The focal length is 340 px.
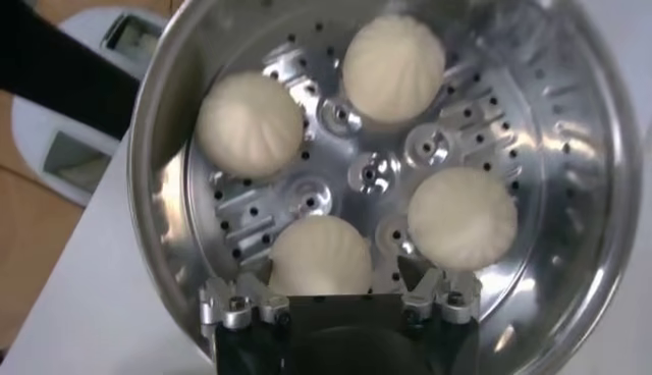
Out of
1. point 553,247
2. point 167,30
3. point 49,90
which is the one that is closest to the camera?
point 167,30

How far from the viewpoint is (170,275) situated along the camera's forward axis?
0.607 feet

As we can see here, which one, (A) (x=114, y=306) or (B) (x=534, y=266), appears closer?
(B) (x=534, y=266)

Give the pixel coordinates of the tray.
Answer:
(372, 168)

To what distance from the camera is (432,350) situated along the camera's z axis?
0.126m

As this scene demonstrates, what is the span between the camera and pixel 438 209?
0.231 m

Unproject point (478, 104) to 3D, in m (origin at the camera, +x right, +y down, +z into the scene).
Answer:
(0.116, -0.068, 0.257)

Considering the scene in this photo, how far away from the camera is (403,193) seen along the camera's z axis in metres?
0.258

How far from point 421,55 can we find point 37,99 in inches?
32.56

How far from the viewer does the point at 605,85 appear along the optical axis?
202 millimetres

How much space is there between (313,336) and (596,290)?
0.171 meters

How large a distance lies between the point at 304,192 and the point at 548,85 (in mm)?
190

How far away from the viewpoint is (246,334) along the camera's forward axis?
13.2 cm

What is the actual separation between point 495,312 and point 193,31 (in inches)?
10.73

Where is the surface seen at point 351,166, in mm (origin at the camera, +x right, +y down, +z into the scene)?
(18, -21, 260)

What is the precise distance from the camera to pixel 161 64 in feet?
0.645

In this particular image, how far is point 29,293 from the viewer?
3.598 ft

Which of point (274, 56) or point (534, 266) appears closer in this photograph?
point (534, 266)
